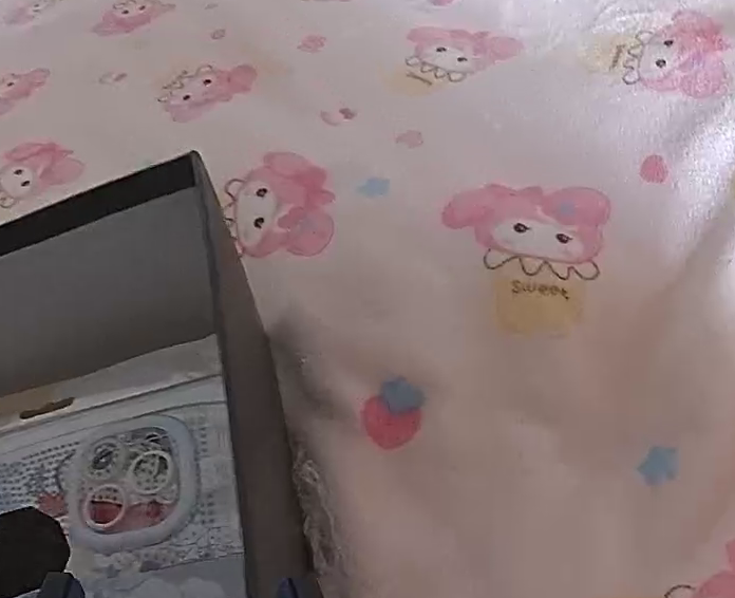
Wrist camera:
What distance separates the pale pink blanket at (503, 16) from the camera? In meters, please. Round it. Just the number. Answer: 0.46
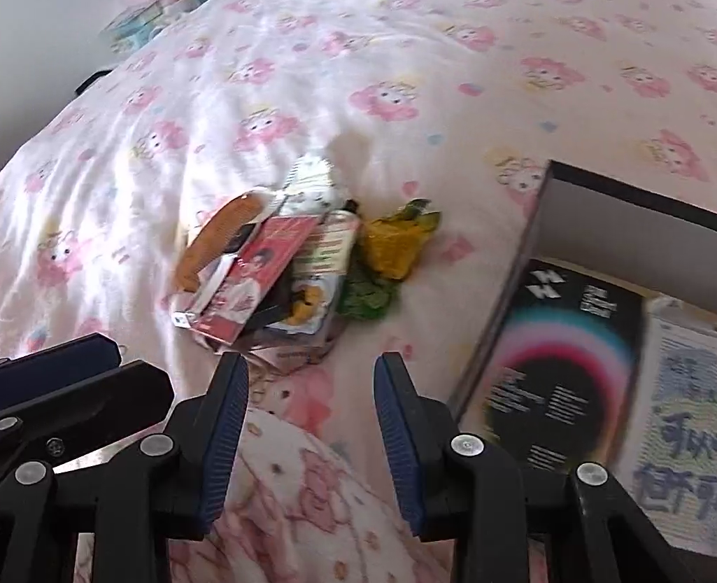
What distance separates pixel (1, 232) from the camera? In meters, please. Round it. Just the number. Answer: 0.49
